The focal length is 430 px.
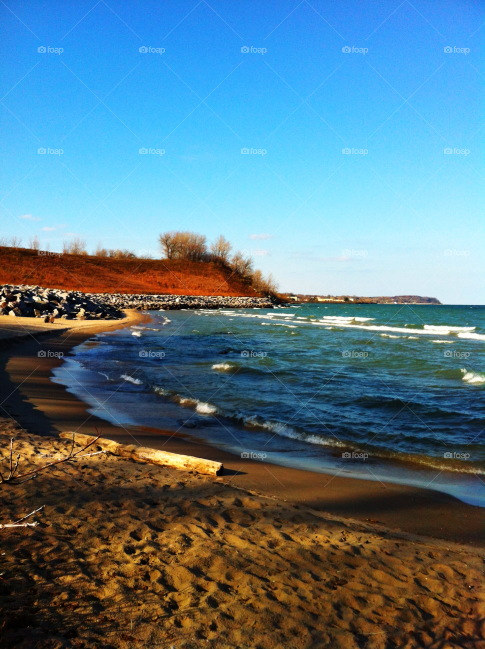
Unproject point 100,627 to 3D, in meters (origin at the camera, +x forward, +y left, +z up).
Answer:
(2.56, 0.85, -1.82)

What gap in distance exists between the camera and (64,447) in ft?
19.4

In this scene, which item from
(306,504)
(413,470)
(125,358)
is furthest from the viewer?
(125,358)

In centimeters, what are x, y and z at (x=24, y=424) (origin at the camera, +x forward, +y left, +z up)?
(718, 367, -169)

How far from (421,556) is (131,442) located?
462 centimetres

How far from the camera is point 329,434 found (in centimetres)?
838

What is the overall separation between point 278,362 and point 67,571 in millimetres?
13821

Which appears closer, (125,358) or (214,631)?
(214,631)

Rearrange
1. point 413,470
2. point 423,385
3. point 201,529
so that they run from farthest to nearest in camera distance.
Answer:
point 423,385 → point 413,470 → point 201,529

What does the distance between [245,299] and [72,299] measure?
43.6 m

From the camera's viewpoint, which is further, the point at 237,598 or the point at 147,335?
the point at 147,335

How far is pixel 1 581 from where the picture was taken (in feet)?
9.37

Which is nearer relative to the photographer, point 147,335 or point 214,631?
point 214,631

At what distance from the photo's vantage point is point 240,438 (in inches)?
317

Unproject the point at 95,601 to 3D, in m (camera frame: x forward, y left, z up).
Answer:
(2.79, 0.96, -1.81)

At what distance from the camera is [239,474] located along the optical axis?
5.92 m

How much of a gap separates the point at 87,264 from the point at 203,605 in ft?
232

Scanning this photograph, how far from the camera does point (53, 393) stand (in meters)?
10.1

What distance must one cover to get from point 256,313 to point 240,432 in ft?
148

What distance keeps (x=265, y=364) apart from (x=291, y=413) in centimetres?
626

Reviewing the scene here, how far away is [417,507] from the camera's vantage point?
17.3 ft

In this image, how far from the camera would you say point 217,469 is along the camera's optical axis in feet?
18.7

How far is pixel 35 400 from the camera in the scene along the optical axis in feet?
30.0
